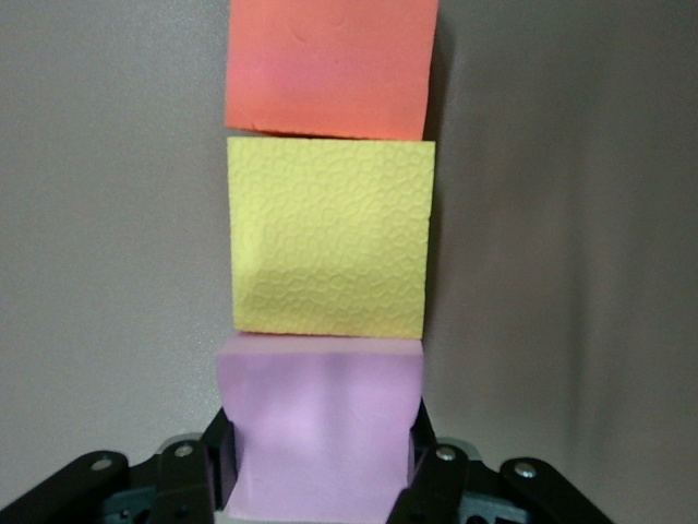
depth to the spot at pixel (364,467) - 13.0 centimeters.
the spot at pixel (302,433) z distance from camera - 12.8 centimeters.
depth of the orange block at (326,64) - 11.8 centimeters.
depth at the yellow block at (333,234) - 12.6 centimeters.
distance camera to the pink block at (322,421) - 12.7 centimeters.
